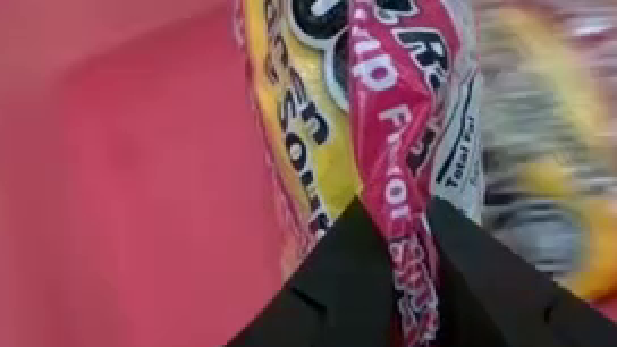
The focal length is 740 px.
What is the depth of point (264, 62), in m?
0.12
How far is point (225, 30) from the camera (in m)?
0.27
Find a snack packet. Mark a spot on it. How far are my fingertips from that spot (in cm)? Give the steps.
Where the fingertips would meet: at (409, 229), depth ≈ 10.9 cm
Snack packet: at (359, 35), depth ≈ 9.4 cm
Ahead = object depth - fingertip depth = 9.4 - 10.9 = -1.5 cm
Right of the fingertips ≈ -0.8 cm
Down from the fingertips ≈ -2.7 cm
Distance = √(ahead² + right² + down²) = √((-1.5)² + (-0.8)² + (-2.7)²) = 3.2 cm
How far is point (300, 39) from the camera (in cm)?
10.5
